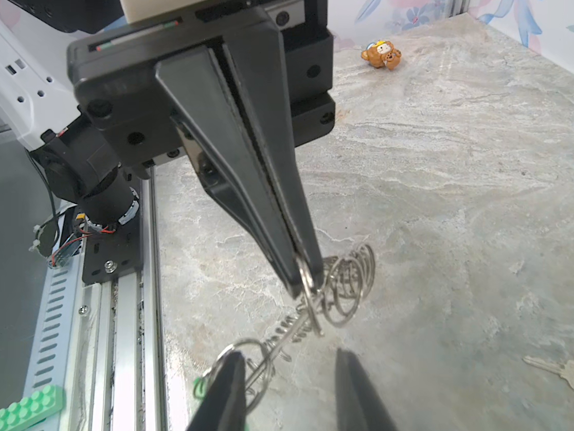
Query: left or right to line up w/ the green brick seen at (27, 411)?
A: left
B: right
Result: A: left
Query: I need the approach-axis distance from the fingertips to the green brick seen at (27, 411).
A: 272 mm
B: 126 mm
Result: B: 126 mm
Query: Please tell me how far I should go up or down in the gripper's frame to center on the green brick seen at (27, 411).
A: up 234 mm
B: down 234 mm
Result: B: down 234 mm
